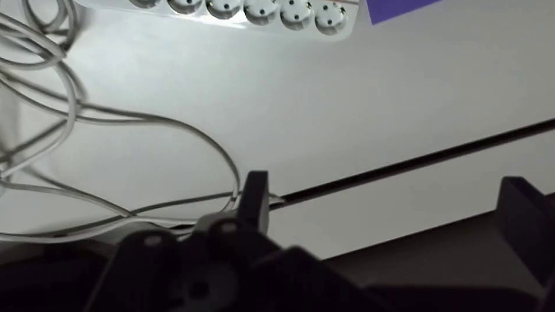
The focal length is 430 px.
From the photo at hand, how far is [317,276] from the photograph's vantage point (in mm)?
90

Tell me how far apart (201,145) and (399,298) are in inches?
21.52

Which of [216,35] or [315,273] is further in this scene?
[216,35]

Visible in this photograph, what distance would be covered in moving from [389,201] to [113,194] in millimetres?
440

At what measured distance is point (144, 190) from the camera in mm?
651

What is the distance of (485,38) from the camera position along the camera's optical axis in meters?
0.579

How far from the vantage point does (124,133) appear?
0.594 meters

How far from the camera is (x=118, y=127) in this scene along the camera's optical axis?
0.588m

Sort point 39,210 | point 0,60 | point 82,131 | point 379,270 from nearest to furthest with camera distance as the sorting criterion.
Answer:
point 0,60
point 82,131
point 39,210
point 379,270

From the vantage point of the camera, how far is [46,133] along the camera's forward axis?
579 millimetres

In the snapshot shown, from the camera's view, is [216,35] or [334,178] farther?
[334,178]

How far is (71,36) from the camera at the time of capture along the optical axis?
48.8 cm

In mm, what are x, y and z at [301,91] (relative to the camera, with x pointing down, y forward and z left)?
(-91, 591, -34)

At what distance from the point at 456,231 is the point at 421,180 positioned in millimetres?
141

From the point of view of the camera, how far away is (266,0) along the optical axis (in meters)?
0.491

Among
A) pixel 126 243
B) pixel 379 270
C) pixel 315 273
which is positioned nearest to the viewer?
pixel 315 273

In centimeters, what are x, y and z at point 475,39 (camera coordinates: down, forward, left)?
(-16.4, 57.9, -27.8)

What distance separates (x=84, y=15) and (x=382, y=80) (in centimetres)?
38.8

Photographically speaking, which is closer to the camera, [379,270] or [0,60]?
[0,60]

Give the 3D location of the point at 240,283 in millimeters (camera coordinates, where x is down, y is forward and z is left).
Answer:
(31, 107, 9)

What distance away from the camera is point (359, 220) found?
74.2 cm

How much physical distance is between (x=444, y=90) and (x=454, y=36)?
82mm

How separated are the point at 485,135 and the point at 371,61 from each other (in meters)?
0.251
